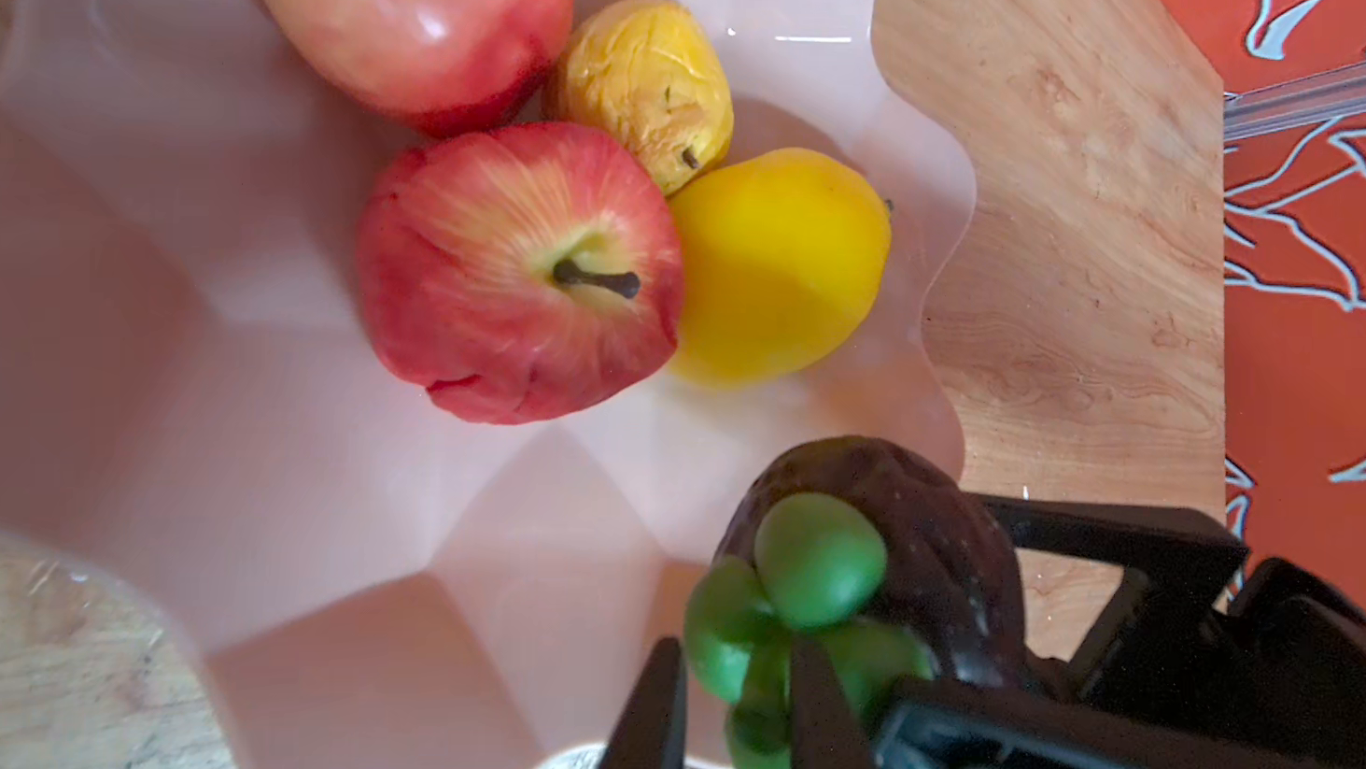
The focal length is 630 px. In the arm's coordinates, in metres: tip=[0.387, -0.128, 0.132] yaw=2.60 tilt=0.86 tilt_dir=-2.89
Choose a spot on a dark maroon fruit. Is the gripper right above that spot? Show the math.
Dark maroon fruit: pixel (937, 536)
Where the gripper would land: (690, 646)
Error right in the picture ≈ 0.037 m
Error up in the picture ≈ 0.015 m
Picture right, in the arm's axes = (cos(yaw), sin(yaw)) = (cos(2.60), sin(2.60)) = (-0.857, 0.516)
Picture up, in the arm's axes = (-sin(yaw), cos(yaw)) = (-0.516, -0.857)
Move = error right × picture right + error up × picture up = 0.037 × (-0.857, 0.516) + 0.015 × (-0.516, -0.857) = (-0.039, 0.006) m
New position = tip + move = (0.387, -0.128) + (-0.039, 0.006) = (0.348, -0.122) m
Distance to move = √((-0.039)² + 0.006²) = 0.039 m
Lined up (within 0.02 m)? 0.039 ≥ 0.02, so no
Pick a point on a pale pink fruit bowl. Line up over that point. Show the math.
Pale pink fruit bowl: pixel (113, 352)
Where the gripper would land: (690, 646)
Error right in the picture ≈ -0.077 m
Error up in the picture ≈ 0.045 m
Picture right, in the arm's axes = (cos(yaw), sin(yaw)) = (cos(2.60), sin(2.60)) = (-0.857, 0.516)
Picture up, in the arm's axes = (-sin(yaw), cos(yaw)) = (-0.516, -0.857)
Move = error right × picture right + error up × picture up = -0.077 × (-0.857, 0.516) + 0.045 × (-0.516, -0.857) = (0.043, -0.078) m
New position = tip + move = (0.387, -0.128) + (0.043, -0.078) = (0.430, -0.206) m
Distance to move = √(0.043² + (-0.078)²) = 0.089 m
Lined up to begin with (within 0.02 m)? 0.089 ≥ 0.02, so no
